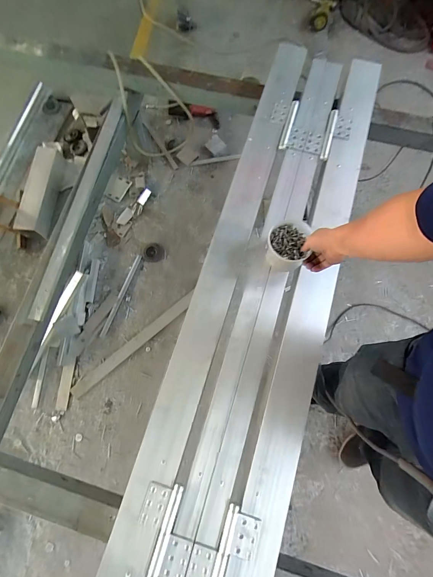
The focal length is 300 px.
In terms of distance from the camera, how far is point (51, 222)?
149.4 cm

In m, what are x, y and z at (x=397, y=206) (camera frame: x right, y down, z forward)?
(0.263, -0.120, 0.432)

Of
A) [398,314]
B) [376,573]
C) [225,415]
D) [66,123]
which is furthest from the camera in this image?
[66,123]

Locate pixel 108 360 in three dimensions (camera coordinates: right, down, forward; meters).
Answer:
(-0.473, 0.315, 1.298)

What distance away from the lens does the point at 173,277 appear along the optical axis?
4.605 feet

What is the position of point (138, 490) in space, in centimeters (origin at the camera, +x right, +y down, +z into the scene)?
(-17.7, 46.1, 67.6)

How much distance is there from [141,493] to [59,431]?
2.423 ft

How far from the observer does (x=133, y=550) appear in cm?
64.8

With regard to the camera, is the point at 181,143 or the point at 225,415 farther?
the point at 181,143

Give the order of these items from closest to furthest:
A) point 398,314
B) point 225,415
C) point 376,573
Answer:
point 225,415, point 376,573, point 398,314

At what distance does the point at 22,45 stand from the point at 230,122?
976 mm

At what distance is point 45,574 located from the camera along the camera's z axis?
3.628 ft

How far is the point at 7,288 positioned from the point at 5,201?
0.413m

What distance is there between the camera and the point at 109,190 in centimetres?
150.8

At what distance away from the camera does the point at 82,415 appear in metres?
1.238

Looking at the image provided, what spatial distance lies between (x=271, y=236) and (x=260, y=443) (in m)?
0.520

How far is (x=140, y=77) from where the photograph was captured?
43.65 inches

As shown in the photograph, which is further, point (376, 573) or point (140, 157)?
point (140, 157)

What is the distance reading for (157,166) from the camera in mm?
1574

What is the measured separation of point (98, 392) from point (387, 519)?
1.214 m

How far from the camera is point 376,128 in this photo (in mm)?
1092

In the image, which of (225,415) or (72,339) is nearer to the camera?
(225,415)

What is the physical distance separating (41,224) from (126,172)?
0.497 meters
